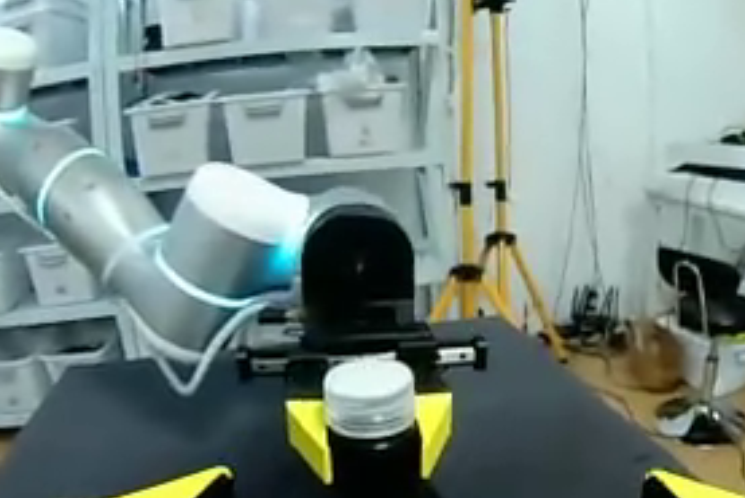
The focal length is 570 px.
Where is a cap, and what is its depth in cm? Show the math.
Pixel: (367, 397)
Opposite edges: (324, 398), (412, 398)
Size in pixels = 412 − 324 = 88 px
Real size ≈ 3.7 cm
Depth = focal length × real size ÷ size in pixels = 570 × 3.7 ÷ 88 = 24.0 cm
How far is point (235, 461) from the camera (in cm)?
51.9
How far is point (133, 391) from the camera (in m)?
0.663
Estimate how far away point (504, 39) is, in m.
2.262
